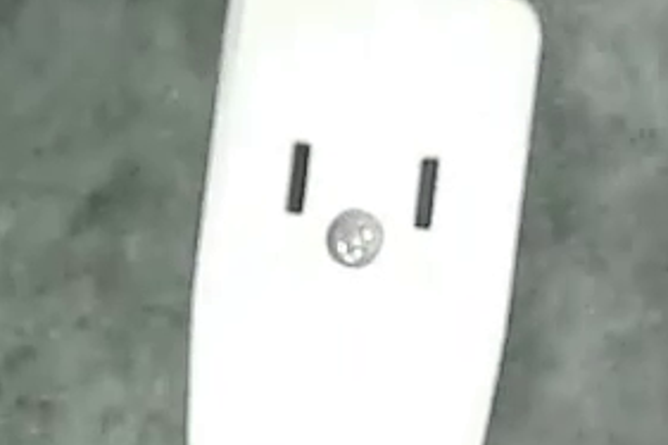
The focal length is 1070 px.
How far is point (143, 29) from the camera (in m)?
0.115
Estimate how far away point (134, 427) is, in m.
0.126
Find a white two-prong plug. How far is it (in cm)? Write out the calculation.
Location: (362, 208)
Endpoints: (199, 256), (510, 295)
Apparent size = sqrt((510 - 199)^2 + (295 - 256)^2) = 313 px
Real size: about 3.0 cm
Depth = focal length * real size / apparent size = 1070 * 3.0 / 313 = 10.3 cm
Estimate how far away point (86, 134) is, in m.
0.117
